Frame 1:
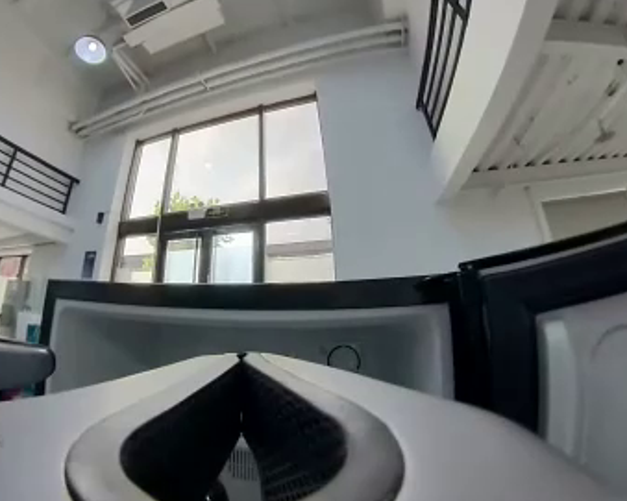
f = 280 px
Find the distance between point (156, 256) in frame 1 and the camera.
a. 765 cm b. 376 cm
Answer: b
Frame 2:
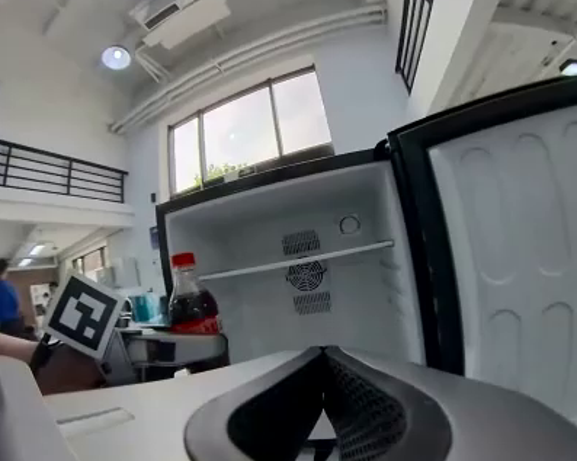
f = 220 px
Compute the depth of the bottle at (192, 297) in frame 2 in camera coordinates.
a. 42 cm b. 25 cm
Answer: b
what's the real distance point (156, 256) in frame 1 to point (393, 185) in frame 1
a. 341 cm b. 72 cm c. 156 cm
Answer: a
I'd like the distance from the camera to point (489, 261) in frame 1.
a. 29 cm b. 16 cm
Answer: b
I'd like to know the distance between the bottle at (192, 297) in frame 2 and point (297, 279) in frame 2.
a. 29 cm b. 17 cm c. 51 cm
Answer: a
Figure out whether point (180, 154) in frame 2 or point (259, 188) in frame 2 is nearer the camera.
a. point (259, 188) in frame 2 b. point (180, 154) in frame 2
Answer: a
